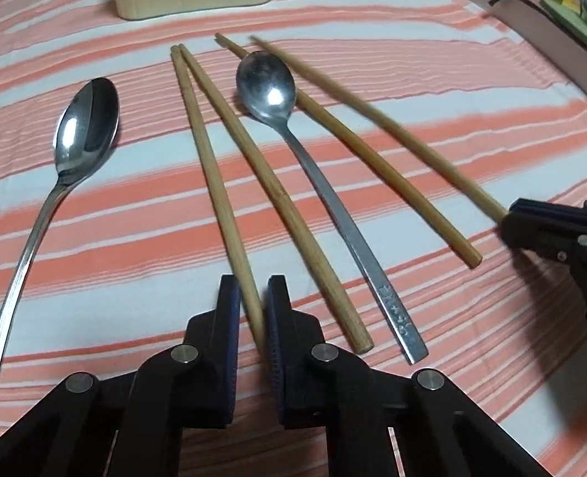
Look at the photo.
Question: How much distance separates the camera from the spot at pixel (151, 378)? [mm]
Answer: It's 71 mm away.

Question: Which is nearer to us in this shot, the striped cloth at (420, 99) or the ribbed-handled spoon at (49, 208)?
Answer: The closer one is the ribbed-handled spoon.

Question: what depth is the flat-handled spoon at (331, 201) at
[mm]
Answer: It's 149 mm away.

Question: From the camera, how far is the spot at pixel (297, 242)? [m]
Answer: The spot at pixel (297, 242) sits about 0.137 m away.

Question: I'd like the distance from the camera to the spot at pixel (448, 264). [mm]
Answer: 140 mm, roughly.

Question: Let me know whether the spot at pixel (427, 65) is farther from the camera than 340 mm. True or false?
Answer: False.

